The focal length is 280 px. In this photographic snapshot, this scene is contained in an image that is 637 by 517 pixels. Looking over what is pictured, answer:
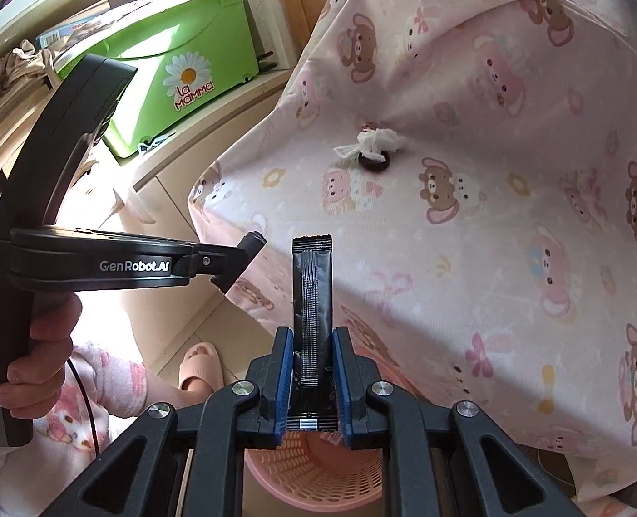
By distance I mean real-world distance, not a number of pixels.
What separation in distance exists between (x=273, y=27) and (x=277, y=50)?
0.06 meters

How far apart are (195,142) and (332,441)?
0.64m

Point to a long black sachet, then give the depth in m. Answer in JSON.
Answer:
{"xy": [313, 302], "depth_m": 0.129}

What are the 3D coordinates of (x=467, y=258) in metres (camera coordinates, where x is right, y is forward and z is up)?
(0.112, 0.188, 0.001)

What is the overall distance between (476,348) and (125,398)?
39.2cm

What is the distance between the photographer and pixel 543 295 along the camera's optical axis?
0.15 m

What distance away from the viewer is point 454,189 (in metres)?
0.23

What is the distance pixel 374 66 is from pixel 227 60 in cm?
38.6

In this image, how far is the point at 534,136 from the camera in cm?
20.1

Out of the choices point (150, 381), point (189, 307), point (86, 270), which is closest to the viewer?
point (86, 270)

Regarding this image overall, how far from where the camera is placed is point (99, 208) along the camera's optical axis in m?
0.38

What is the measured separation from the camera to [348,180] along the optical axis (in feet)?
0.89

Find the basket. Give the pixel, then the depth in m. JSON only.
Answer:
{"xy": [313, 479], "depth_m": 0.351}

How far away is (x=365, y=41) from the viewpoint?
0.890ft

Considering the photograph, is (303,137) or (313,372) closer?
(313,372)

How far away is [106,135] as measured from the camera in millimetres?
380

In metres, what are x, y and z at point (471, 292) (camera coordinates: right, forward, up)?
(0.106, 0.171, -0.023)

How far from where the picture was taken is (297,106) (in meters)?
0.31
